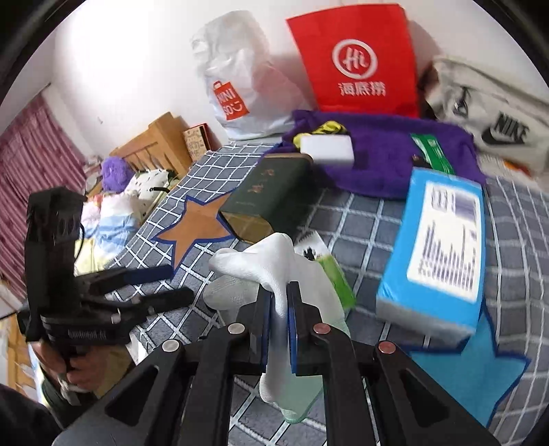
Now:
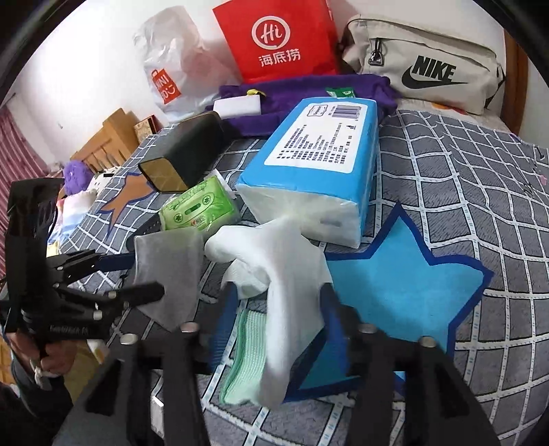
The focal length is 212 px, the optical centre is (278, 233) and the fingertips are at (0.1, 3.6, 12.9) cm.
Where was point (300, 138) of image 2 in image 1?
[434, 244]
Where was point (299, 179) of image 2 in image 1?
[439, 305]
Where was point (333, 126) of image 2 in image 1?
[459, 231]
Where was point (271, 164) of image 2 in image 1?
[415, 281]
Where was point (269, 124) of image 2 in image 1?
[371, 184]
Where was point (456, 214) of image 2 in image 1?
[521, 313]
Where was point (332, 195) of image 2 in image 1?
[461, 322]
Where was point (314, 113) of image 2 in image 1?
[437, 204]
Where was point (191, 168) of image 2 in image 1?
[283, 220]
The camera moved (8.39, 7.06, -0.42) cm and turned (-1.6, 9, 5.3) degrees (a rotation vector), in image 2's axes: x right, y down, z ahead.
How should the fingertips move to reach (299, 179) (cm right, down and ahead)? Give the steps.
Same point in image 1: (439, 305)
Lens distortion: too large to triangulate
Depth ≈ 13.0 cm
Right of the camera = (x - centre x) * depth / focal length = (299 - 278) * 13.0 / 212 = 1.3 cm
Down from the camera = (y - centre y) * depth / focal length = (179 - 233) * 13.0 / 212 = -3.3 cm
From the fingertips = (right, down, depth) - fingertips = (1.3, -3.3, 13.0) - (0.1, 3.6, 12.9) = (1.2, -6.9, 0.1) cm
Between the fingers? no
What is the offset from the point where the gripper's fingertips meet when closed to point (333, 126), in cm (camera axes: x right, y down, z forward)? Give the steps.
Same point in image 1: (459, 231)
Lens distortion: too large to triangulate
Depth ≈ 15.6 cm
Right of the camera ≈ 4.6 cm
Down from the camera ≈ -8.9 cm
From the fingertips = (right, down, depth) - fingertips = (4.6, -8.9, 15.6) - (0.1, 3.6, 12.9) = (4.5, -12.5, 2.7) cm
Between the fingers? no
